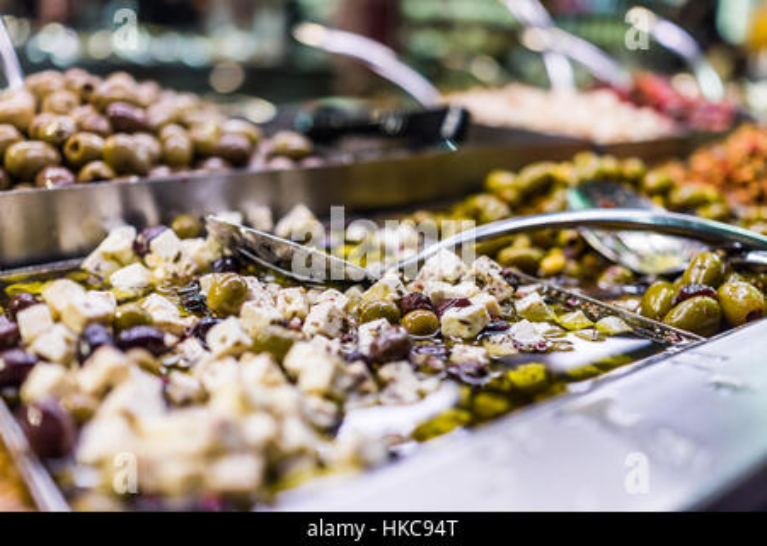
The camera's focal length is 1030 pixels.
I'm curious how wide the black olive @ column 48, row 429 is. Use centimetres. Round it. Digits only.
2
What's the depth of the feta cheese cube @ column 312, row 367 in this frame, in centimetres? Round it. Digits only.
34
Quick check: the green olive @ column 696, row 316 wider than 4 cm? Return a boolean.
false
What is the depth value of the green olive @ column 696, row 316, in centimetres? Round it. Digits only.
43
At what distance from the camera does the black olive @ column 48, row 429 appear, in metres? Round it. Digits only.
0.31
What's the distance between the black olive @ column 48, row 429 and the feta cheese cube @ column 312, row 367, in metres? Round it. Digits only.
0.08
